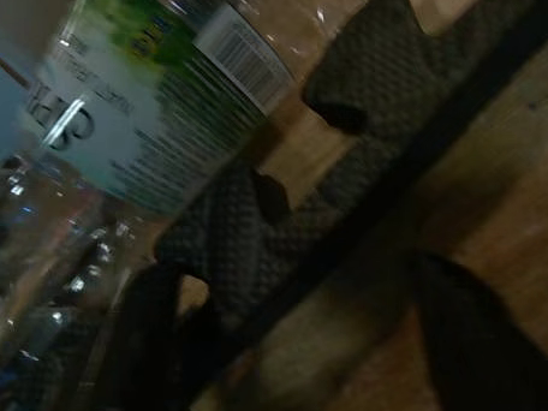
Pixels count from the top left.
Question: the depth at the spot at <96, 338>, in centimeters? A rough figure will do. Format: JSON
Answer: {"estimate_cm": 8}

Question: camera to the spot at <353, 94> distance pls
In centimeters, please. A rough figure will do. Format: JSON
Answer: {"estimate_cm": 9}

Question: From where this photo was taken, how far away is the spot at <364, 66>, in centimeters? A rough figure will do. Format: JSON
Answer: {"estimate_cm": 11}

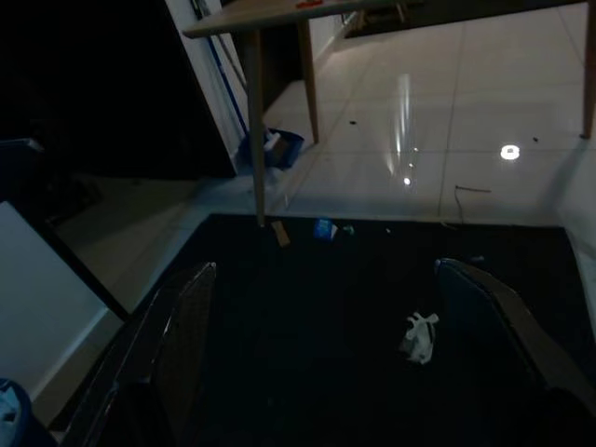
Question: the depth at the spot at <54, 267>, in centimeters? A rough figure will do. Format: JSON
Answer: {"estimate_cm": 98}

Question: camera to the spot at <92, 320> distance pls
In centimeters, please. A rough figure will do. Format: JSON
Answer: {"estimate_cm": 108}

Question: From where this photo was taken, how far away is the spot at <396, 337>, in centimeters? A rough figure will do. Format: JSON
Answer: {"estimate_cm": 87}

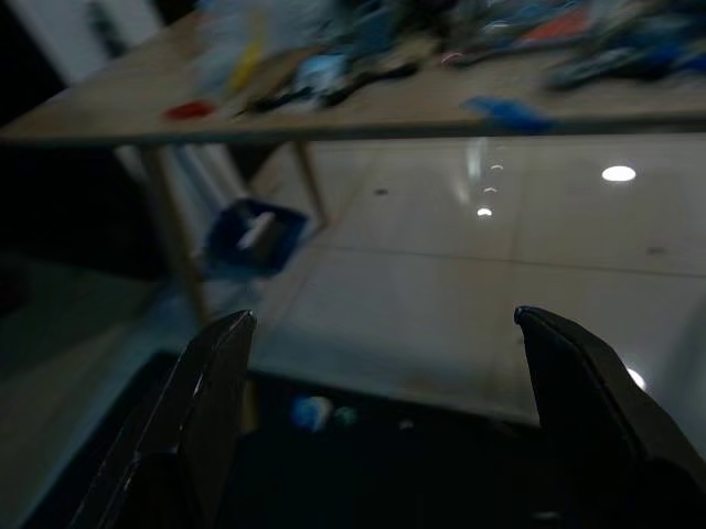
Question: the depth at the spot at <93, 31>, in centimeters? A rough figure will do. Format: JSON
Answer: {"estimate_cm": 98}

Question: camera to the spot at <417, 422> distance pls
In centimeters, please. A rough figure will do. Format: JSON
Answer: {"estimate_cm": 85}

Question: From where this photo was taken, how far away is the spot at <199, 369>, in centimeters? A rough figure will do. Format: JSON
Answer: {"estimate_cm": 8}

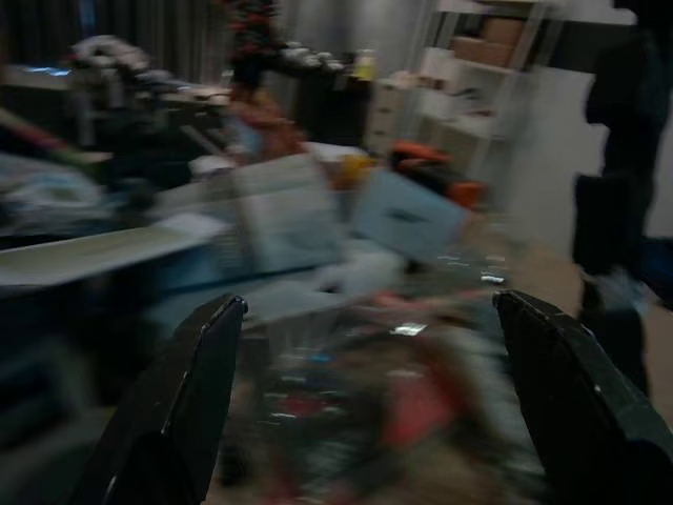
Question: the depth at the spot at <75, 176>, in centimeters? A rough figure will do. Format: JSON
Answer: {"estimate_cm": 31}

Question: camera to the spot at <178, 452> distance pls
In centimeters, please. A rough figure will do. Format: JSON
Answer: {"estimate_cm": 7}

Question: From where this photo was taken, how far away is the spot at <279, 239>, in centimeters? A rough figure will do. Format: JSON
Answer: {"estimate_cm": 33}

